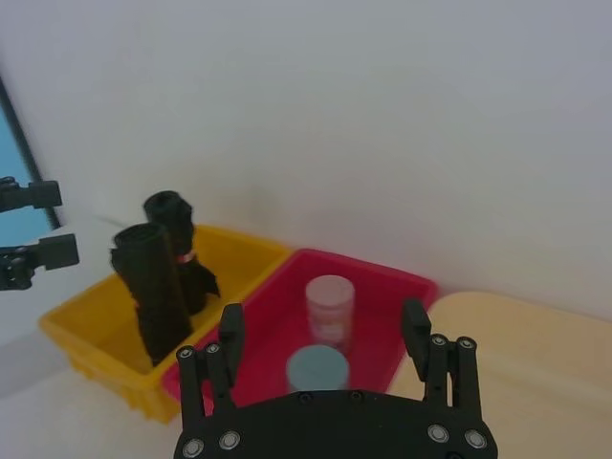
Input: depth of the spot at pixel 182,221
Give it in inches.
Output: Approximately 16.7 inches.
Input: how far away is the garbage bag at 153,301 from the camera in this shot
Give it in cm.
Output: 36.6 centimeters from the camera.
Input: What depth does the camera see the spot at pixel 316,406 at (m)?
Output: Roughly 0.107 meters from the viewpoint.
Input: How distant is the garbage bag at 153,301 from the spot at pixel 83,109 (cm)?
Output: Around 43.0 centimeters.
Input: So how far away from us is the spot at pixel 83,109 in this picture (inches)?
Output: The spot at pixel 83,109 sits about 24.3 inches away.
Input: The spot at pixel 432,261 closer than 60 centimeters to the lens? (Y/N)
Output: Y.
